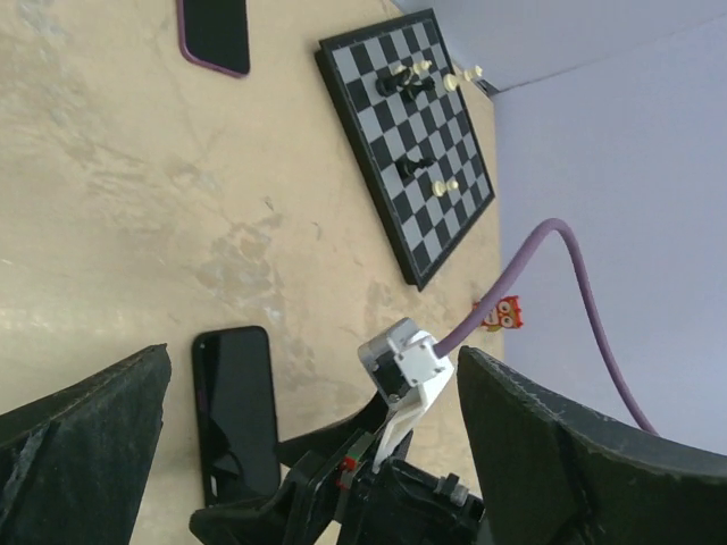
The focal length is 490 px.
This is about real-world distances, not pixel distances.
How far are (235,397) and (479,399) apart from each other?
312mm

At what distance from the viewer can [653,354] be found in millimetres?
746

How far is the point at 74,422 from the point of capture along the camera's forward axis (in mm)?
90

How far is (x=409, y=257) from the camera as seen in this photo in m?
0.611

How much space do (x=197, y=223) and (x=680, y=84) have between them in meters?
0.790

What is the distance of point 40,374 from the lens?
0.294 metres

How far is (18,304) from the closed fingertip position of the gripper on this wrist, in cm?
24.3

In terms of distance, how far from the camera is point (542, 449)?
0.292ft

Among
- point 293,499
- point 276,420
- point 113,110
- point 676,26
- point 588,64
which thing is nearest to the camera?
point 293,499

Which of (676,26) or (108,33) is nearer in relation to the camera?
(108,33)

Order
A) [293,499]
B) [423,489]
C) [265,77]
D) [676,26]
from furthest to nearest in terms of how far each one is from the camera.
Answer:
[676,26], [265,77], [423,489], [293,499]

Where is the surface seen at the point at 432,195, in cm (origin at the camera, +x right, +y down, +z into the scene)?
(9.2, -10.4, 67.2)

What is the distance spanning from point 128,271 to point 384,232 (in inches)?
13.06

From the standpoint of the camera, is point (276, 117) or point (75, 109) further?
point (276, 117)

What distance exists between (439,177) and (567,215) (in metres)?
0.297

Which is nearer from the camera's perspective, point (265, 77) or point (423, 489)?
point (423, 489)

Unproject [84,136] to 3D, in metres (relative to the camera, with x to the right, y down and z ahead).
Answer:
(-0.196, -0.095, 0.331)

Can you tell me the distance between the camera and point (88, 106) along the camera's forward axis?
0.335 metres

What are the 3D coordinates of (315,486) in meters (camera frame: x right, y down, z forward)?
(-0.023, 0.101, 0.228)

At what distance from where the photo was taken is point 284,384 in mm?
453

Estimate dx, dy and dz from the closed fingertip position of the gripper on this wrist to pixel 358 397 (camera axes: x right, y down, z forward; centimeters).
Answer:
(0.9, 11.2, 38.8)

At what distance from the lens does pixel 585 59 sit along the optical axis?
0.871m

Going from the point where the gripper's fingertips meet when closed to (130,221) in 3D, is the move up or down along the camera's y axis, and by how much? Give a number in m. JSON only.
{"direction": "up", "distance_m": 0.063}

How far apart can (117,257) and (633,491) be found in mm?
351

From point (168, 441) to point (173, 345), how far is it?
0.071 meters

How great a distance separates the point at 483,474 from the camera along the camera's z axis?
0.122 metres

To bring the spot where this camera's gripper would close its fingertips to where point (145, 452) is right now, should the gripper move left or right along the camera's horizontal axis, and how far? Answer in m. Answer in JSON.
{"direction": "left", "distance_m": 0.042}
